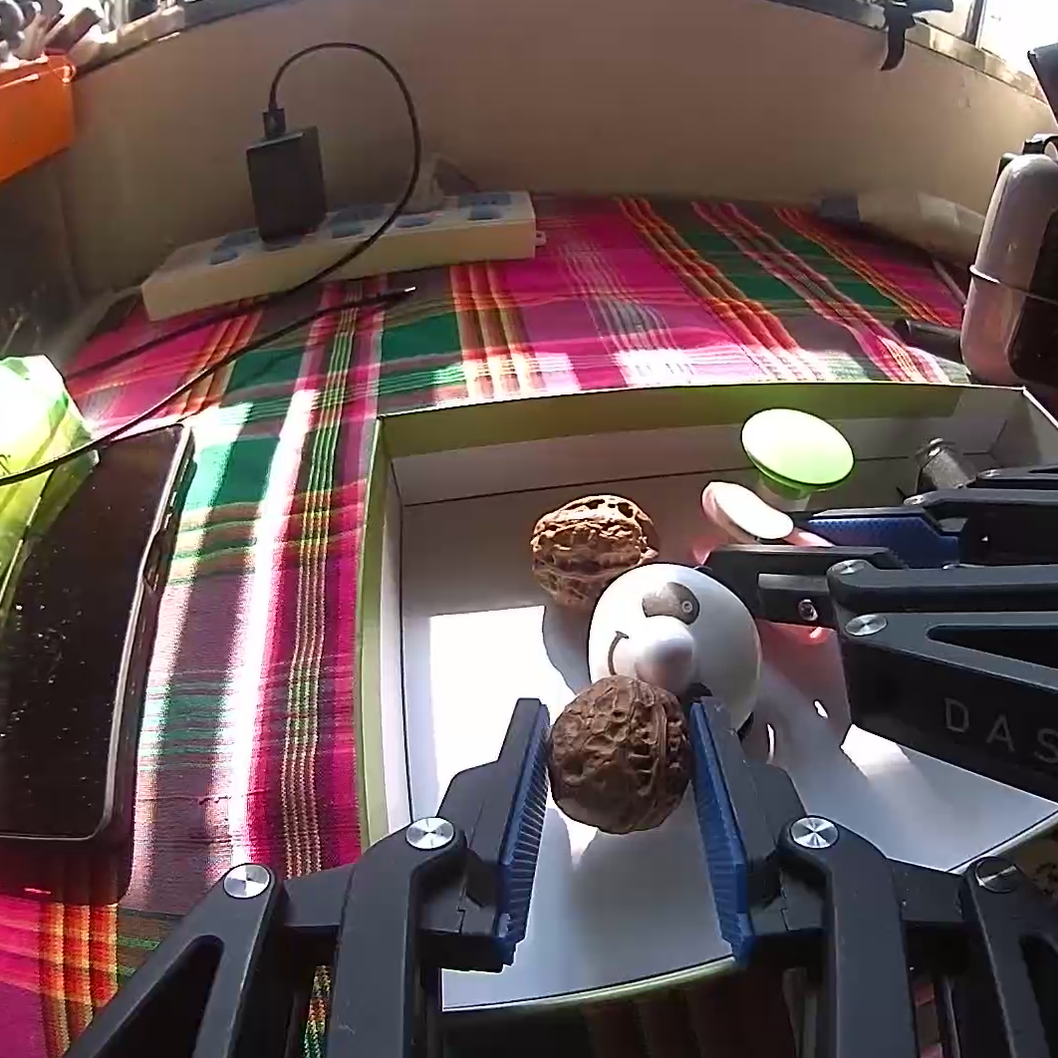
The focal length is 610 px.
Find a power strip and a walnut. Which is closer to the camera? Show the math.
Power strip: pixel (471, 227), depth ≈ 30.9 cm
Walnut: pixel (621, 753), depth ≈ 10.5 cm
Comparison: 10.5 < 30.9
Closer: walnut
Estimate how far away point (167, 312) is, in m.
0.28
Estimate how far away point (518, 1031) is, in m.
0.10
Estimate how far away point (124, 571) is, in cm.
14.6
